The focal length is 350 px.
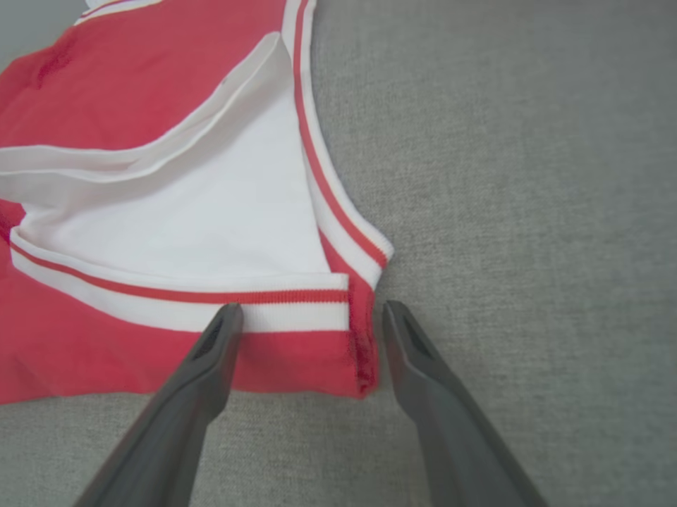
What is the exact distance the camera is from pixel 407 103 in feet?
0.404

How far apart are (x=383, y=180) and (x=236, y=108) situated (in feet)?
0.208

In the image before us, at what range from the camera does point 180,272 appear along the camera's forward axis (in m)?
0.122

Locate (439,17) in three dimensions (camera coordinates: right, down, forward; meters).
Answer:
(0.038, -0.088, 0.131)

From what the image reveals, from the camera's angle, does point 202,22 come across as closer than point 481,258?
No

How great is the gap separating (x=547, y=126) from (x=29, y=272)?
0.200 metres

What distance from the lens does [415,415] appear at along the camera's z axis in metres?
0.079

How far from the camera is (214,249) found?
12.2 centimetres

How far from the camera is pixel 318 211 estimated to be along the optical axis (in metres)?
0.119

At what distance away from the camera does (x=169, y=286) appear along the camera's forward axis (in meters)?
0.113

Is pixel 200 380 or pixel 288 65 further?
pixel 288 65

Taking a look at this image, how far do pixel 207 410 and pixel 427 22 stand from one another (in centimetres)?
14.8

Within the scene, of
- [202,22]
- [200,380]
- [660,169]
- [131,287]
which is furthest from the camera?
[202,22]

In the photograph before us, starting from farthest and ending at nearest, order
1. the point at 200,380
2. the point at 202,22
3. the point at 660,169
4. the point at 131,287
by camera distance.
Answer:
the point at 202,22, the point at 131,287, the point at 660,169, the point at 200,380

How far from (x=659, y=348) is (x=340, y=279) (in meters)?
0.077

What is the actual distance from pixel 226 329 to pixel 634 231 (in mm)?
107

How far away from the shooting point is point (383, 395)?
0.099 meters

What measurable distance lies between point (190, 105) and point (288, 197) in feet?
0.250

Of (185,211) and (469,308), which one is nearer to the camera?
(469,308)

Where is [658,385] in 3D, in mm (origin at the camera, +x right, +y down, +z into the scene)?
(73, 30, 83)

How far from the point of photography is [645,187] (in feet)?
0.309

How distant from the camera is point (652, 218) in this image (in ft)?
0.302

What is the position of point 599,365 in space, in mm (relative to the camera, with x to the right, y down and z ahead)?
(62, 27, 87)
